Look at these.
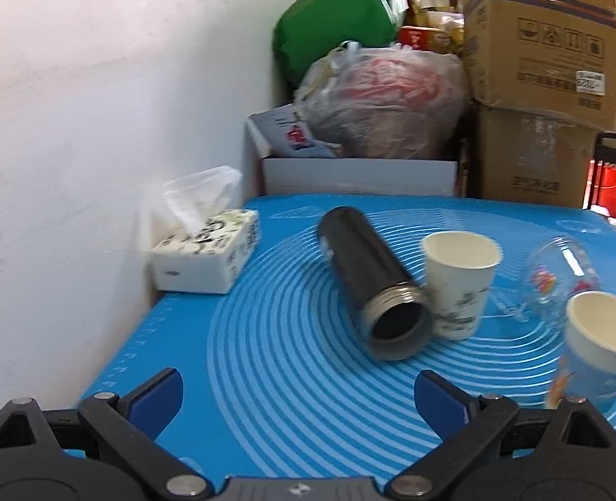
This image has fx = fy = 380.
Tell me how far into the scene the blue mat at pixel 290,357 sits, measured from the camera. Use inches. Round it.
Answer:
12 inches
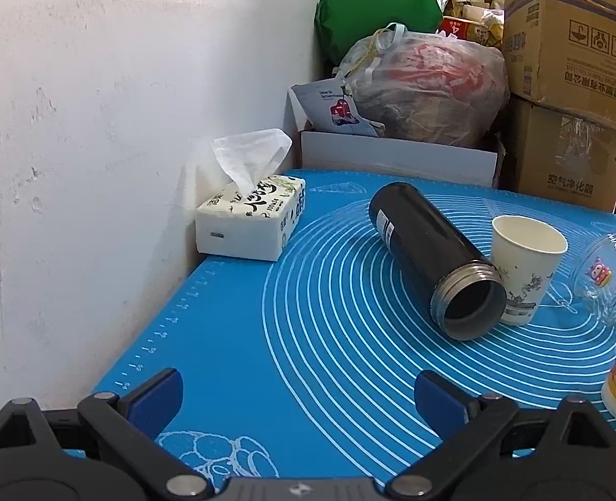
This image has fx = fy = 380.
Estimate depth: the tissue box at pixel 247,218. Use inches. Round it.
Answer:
15 inches
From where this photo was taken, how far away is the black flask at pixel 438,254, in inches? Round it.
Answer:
11 inches
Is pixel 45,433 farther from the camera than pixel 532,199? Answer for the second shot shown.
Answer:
no
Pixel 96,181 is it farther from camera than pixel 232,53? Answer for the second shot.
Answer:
no
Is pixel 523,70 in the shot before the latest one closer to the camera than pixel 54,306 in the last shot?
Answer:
no
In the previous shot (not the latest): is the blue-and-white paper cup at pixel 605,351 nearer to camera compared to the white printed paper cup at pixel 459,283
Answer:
yes
